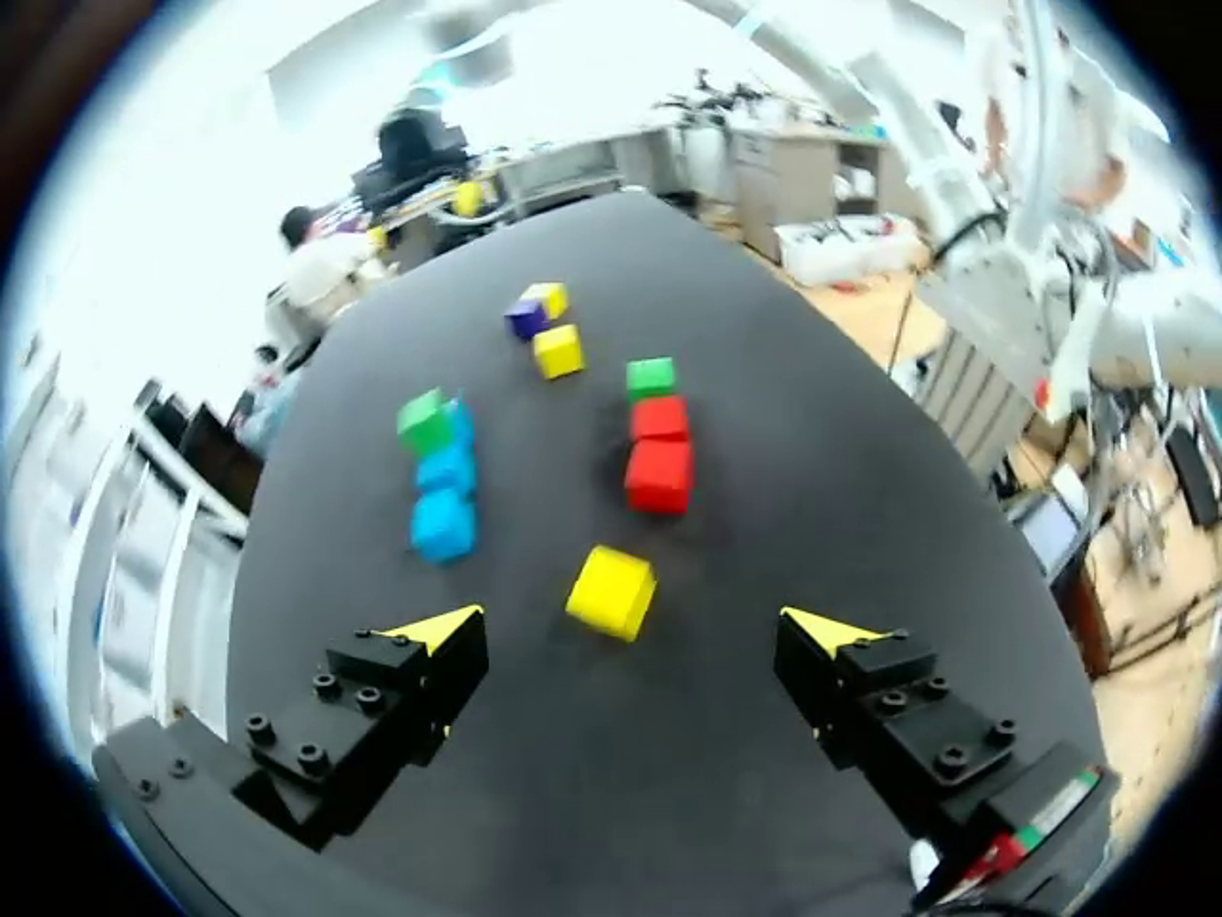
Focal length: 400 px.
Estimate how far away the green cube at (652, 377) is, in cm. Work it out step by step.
Real span ≈ 3.4 cm
Edge pixels: (626, 382), (675, 373)
Span in pixels = √((675 - 626)² + (382 - 373)²) = 50 px
Distance = focal length · real span / span in pixels = 400 · 3.4 / 50 = 27.2 cm
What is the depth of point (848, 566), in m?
0.196
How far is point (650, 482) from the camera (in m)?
0.220
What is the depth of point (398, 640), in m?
0.075
